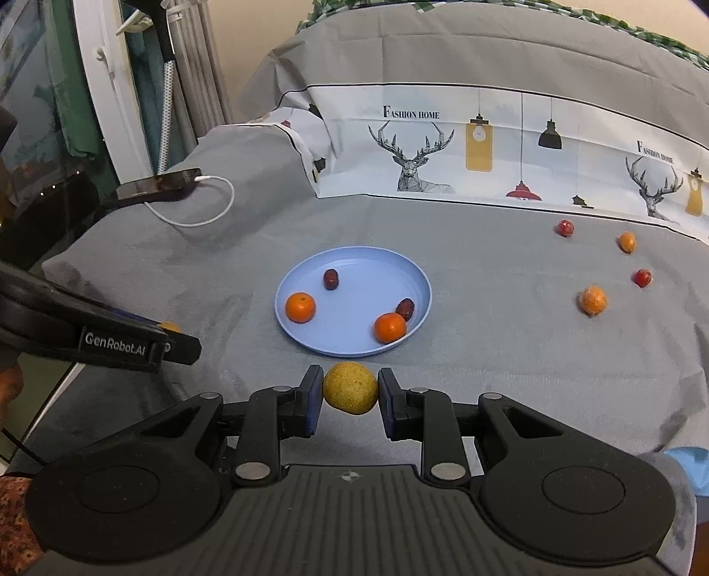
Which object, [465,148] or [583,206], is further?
[465,148]

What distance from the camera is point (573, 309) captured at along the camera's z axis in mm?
385

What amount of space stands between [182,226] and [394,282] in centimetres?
28.8

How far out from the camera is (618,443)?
0.780 feet

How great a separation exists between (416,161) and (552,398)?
57.4 centimetres

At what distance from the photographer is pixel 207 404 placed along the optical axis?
85 millimetres

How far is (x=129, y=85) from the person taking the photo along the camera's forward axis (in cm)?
71.7

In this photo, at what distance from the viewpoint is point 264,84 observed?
73.3 cm

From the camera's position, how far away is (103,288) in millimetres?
294

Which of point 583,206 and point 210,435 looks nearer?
point 210,435

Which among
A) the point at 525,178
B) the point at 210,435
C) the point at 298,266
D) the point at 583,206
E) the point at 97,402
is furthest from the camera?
the point at 525,178

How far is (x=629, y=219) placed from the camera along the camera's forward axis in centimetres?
51.3

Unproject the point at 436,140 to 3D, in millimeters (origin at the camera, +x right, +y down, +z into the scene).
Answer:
(188, -350, 666)

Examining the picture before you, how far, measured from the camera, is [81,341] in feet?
0.288

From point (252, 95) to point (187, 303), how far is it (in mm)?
697

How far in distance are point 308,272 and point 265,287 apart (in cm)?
6.6

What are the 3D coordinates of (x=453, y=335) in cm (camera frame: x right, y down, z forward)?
(12.1, 4.5, 38.1)

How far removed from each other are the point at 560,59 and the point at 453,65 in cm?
25.3

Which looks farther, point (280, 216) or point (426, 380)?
point (280, 216)

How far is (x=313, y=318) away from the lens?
1.372ft

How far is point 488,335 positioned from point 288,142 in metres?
0.497

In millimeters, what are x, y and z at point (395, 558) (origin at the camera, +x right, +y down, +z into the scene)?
(6, 38, 37)

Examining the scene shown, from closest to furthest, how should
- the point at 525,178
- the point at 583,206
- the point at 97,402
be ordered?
the point at 97,402, the point at 583,206, the point at 525,178
